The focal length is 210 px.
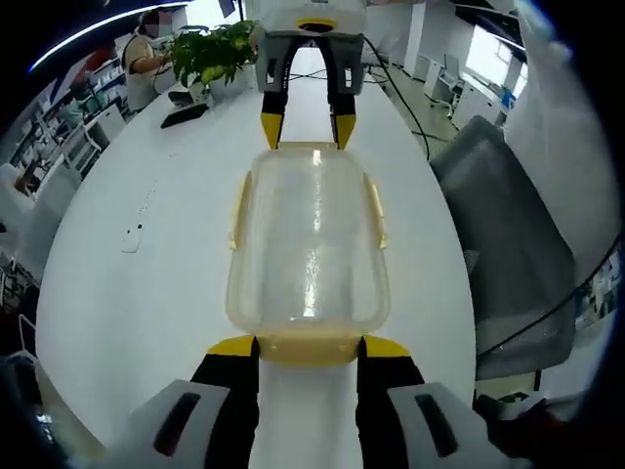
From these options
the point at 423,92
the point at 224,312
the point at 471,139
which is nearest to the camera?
the point at 224,312

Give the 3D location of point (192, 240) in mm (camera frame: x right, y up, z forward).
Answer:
(-180, 2, 283)

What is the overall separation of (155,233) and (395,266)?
0.392 meters

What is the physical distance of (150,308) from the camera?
23.0 cm

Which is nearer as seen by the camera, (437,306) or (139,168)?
(437,306)

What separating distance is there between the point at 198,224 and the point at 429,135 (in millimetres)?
2460

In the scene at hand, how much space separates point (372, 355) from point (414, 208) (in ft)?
0.971

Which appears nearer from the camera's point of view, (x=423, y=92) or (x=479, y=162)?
(x=479, y=162)

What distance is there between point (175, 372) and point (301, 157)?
310 mm

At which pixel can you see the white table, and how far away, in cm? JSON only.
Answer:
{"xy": [137, 293], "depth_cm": 23.8}

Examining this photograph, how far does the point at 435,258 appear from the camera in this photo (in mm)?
272

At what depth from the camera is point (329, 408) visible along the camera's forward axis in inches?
7.13

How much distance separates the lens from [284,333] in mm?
108

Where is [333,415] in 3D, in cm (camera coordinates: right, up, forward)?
(2.8, -20.2, 17.7)

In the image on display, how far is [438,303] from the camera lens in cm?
23.9

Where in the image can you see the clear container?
[308,249]

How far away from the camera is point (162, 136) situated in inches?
17.91

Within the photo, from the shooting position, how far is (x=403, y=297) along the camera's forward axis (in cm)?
24.6

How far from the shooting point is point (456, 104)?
5.899 feet
